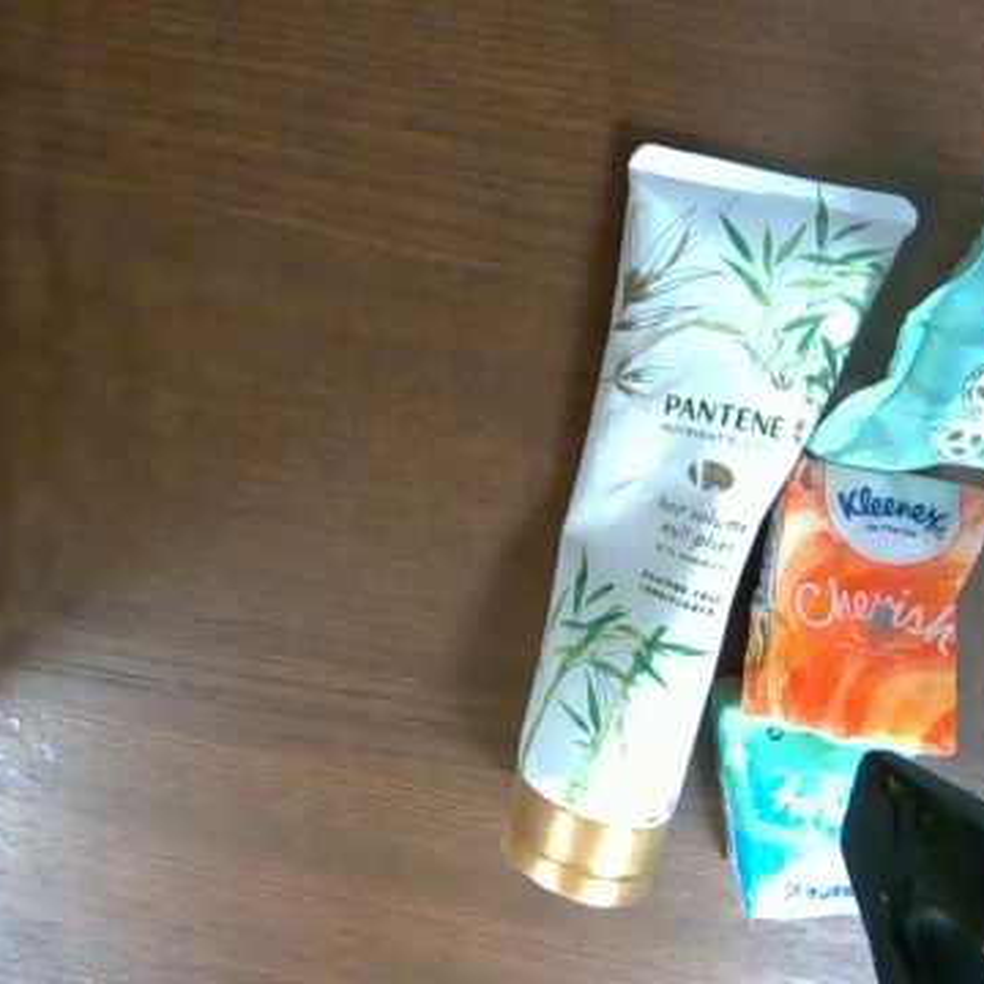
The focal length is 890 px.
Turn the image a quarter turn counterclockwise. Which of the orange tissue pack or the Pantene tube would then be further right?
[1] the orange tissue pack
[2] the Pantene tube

[1]

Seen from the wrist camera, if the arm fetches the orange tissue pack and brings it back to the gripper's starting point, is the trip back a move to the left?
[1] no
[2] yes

[2]

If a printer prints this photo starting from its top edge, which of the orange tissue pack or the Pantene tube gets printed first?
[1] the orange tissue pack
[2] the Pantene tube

[2]

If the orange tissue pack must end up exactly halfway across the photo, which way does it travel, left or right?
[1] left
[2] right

[1]

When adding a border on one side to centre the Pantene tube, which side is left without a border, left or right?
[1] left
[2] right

[1]

